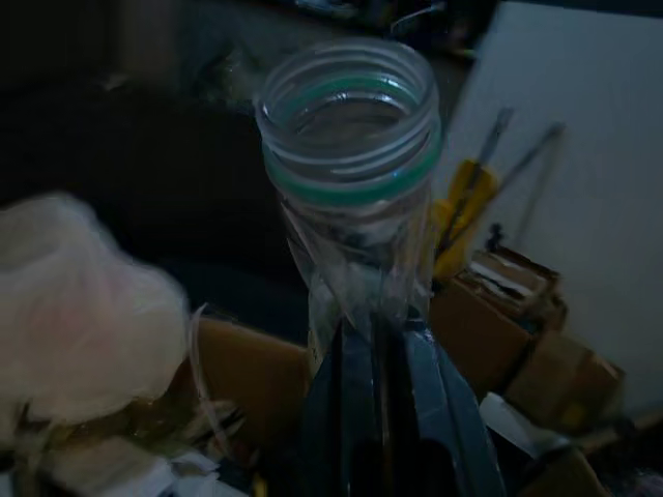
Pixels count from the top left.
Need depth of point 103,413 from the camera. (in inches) Approximately 11.8 inches
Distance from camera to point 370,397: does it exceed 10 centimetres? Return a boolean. False
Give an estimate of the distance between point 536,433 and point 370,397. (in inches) Approximately 43.4 inches
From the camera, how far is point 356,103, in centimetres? Approximately 8.6 centimetres
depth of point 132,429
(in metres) Approximately 0.331 metres
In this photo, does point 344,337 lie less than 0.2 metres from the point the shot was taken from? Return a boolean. True
